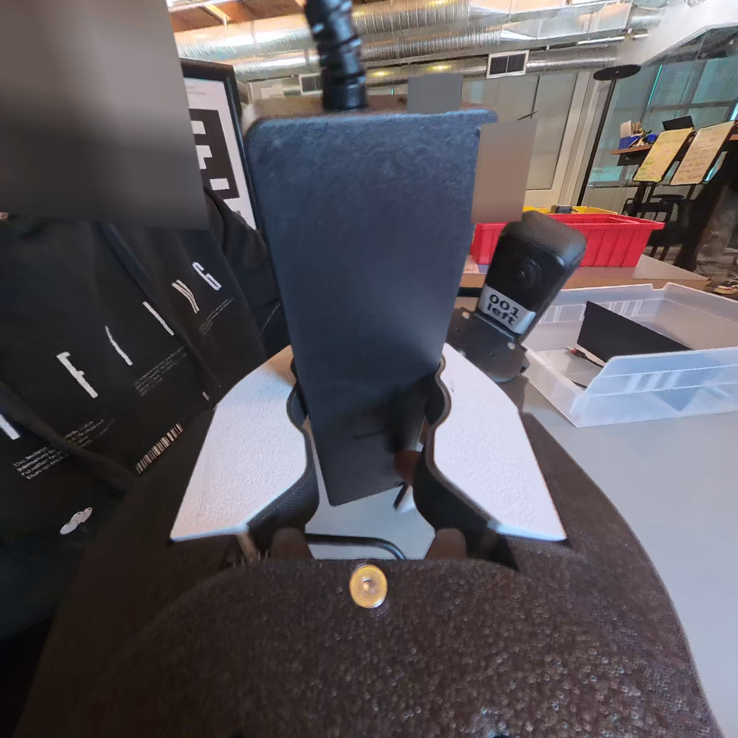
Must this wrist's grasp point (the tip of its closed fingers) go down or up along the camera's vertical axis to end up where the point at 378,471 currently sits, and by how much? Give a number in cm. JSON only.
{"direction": "down", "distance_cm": 5.5}

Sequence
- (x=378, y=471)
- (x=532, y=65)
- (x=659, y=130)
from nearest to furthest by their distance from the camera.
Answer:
(x=378, y=471) → (x=659, y=130) → (x=532, y=65)

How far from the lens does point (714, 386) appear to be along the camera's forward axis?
0.343 metres

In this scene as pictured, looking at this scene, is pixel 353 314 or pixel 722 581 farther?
pixel 722 581

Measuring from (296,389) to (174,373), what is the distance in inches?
8.91

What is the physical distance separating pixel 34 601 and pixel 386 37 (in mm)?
6234

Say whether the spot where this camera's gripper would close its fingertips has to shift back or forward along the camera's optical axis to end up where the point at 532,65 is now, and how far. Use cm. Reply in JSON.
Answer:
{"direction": "forward", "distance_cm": 460.3}

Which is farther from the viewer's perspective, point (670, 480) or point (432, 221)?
point (670, 480)

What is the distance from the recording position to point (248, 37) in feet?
14.091

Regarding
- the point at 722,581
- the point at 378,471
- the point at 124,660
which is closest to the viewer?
the point at 124,660

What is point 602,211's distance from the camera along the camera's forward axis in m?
1.036

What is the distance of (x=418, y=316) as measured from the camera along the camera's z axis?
0.080 meters

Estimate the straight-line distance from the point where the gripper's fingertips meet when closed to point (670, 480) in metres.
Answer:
0.350

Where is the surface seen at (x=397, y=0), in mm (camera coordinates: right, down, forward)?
(355, -4630, 3891)

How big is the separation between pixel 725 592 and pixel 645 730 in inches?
12.00

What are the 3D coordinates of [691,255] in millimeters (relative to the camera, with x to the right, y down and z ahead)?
(2705, -957, 2599)

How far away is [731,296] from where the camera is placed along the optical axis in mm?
2822

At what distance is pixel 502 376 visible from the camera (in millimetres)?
205

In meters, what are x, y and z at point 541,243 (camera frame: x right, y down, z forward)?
(0.089, -0.065, 0.160)

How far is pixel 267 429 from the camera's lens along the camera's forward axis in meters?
0.085

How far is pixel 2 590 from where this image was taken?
170 mm

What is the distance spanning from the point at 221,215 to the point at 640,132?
13.929 ft

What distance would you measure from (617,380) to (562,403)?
64 mm

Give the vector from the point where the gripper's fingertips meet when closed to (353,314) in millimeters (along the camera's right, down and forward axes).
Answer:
(-3, -5, -69)

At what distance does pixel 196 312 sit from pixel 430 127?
0.316 m

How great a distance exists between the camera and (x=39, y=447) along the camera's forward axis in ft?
0.611

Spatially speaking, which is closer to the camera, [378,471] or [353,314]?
[353,314]
